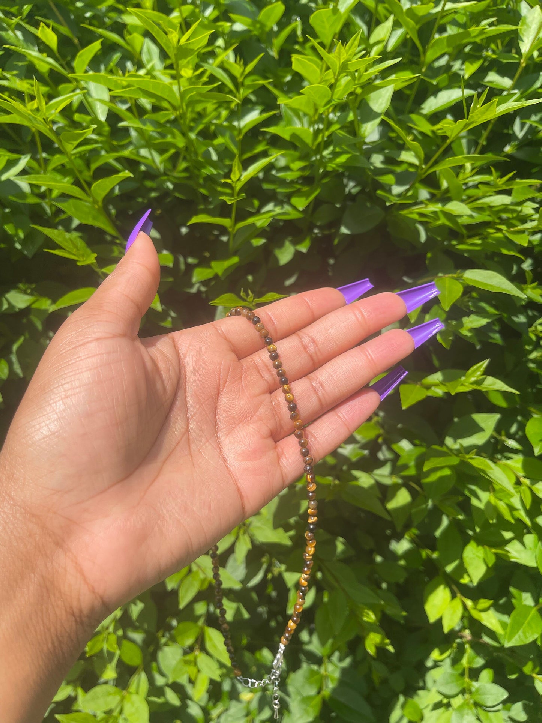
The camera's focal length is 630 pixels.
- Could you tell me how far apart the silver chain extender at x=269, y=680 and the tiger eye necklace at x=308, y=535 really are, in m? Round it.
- About 0.08 m apart.
